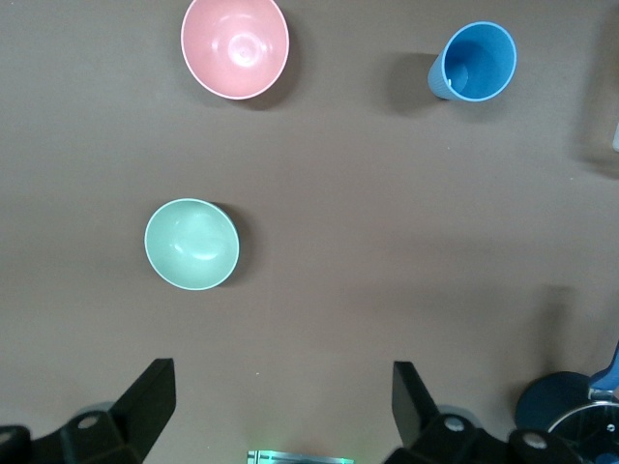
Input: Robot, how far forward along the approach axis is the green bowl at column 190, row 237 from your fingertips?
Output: 41.4 cm.
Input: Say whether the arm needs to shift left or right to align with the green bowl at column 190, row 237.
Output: Left.
